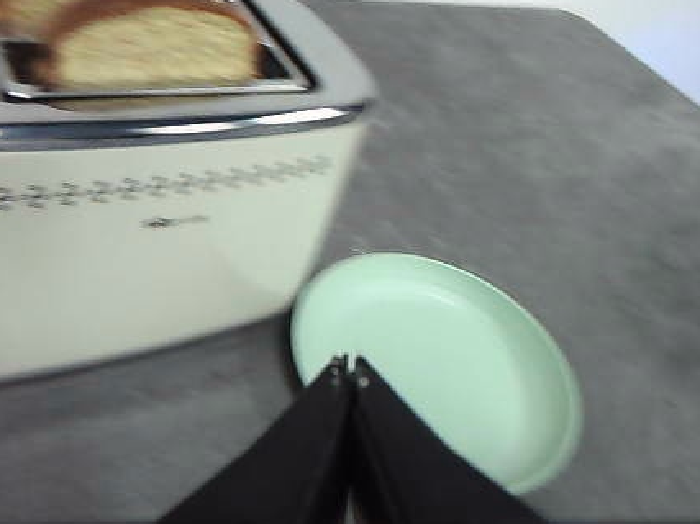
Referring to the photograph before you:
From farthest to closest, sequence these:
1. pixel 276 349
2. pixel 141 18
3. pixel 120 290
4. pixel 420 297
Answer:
pixel 420 297, pixel 276 349, pixel 120 290, pixel 141 18

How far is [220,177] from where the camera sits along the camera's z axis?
1.193 feet

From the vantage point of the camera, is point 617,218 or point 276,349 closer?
point 276,349

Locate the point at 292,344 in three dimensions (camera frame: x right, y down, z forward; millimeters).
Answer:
(-38, 55, 495)

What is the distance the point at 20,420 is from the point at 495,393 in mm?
299

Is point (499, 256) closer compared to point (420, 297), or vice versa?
point (420, 297)

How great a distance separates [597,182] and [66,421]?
59.3cm

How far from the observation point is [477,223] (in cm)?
67.5

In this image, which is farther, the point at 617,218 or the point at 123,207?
the point at 617,218

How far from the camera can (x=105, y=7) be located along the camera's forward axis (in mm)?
311

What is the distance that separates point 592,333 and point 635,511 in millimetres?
160

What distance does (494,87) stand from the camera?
904 millimetres

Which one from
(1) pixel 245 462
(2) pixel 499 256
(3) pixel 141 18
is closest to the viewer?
(1) pixel 245 462

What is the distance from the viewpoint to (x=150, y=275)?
0.393m

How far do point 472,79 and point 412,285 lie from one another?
0.432m

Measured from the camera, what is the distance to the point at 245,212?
39.1 centimetres

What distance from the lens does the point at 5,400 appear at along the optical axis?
0.420m

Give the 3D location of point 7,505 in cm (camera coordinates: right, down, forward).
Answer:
(-17.2, 12.2, 38.1)

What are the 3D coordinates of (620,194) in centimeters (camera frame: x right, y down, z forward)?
(28.8, -7.3, 79.3)

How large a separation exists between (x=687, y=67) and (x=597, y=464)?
4.301 feet

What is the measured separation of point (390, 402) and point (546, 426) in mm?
426

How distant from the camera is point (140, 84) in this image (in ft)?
1.112

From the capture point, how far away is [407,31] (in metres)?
0.959
